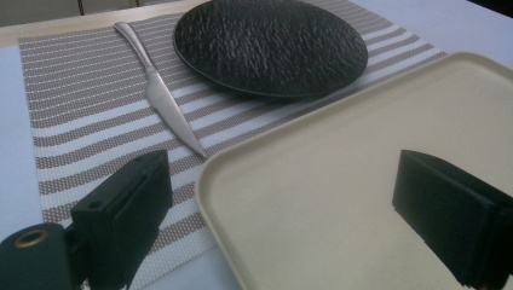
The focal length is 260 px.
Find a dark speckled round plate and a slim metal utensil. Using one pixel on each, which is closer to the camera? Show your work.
Dark speckled round plate: at (272, 47), depth ≈ 29.7 cm
Slim metal utensil: at (159, 96), depth ≈ 24.2 cm
Depths: 24.2 < 29.7
Answer: slim metal utensil
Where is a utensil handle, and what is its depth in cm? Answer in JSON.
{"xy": [124, 27], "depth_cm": 30.6}
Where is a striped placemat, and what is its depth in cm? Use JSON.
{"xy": [98, 127], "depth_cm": 21.2}
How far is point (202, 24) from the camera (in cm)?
30.1
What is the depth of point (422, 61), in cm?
32.4
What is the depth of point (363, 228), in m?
0.176
